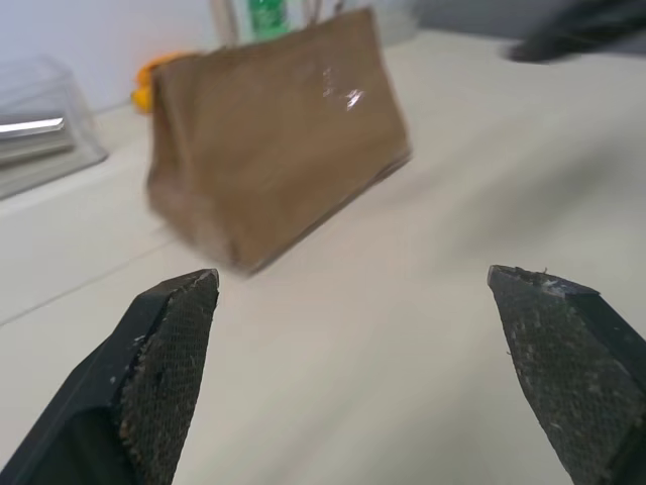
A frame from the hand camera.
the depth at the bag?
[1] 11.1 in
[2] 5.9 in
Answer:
1
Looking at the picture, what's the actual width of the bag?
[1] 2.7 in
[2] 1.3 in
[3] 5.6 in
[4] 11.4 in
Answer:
3
